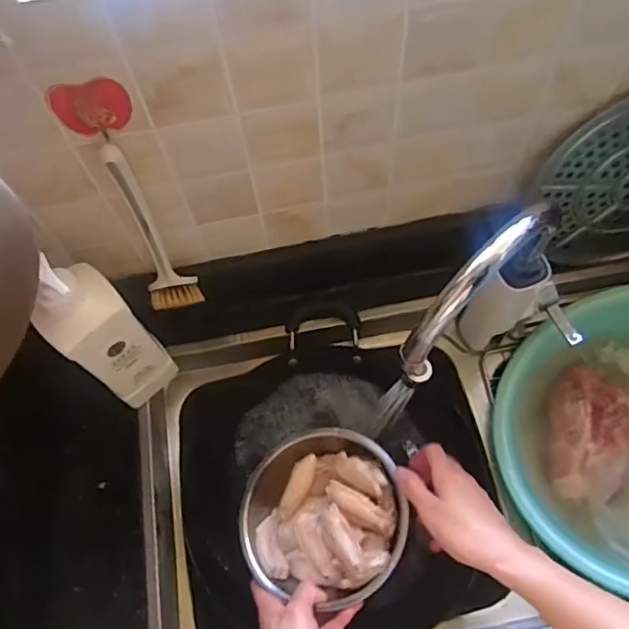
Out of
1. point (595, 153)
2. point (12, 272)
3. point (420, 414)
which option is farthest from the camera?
point (420, 414)

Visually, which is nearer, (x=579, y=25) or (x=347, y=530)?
(x=579, y=25)

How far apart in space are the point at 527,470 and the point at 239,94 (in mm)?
557

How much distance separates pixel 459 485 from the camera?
52.6 cm

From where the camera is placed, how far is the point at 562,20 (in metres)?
0.478

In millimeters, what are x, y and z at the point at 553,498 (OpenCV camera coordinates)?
(295, 227, 696)

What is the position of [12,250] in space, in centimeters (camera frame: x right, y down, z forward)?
(-18.5, -3.9, 34.4)

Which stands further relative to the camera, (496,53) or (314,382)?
(314,382)

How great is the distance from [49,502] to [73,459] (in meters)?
0.056

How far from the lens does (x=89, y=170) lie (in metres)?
0.526

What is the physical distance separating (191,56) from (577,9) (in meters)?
0.322

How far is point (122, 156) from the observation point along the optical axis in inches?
19.53

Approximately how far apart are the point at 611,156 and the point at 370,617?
578 millimetres

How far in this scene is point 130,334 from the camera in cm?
61.4

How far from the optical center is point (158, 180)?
1.835 feet

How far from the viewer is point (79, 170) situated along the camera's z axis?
52.5cm

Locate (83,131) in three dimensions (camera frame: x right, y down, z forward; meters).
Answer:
(-0.198, -0.157, 0.483)

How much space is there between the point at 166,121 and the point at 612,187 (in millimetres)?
512

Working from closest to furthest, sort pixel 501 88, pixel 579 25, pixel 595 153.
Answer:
pixel 579 25 < pixel 501 88 < pixel 595 153

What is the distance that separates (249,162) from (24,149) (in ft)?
0.654

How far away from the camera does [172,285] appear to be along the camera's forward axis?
634 mm

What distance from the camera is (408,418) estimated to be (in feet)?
2.494

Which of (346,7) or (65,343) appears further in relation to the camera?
(65,343)
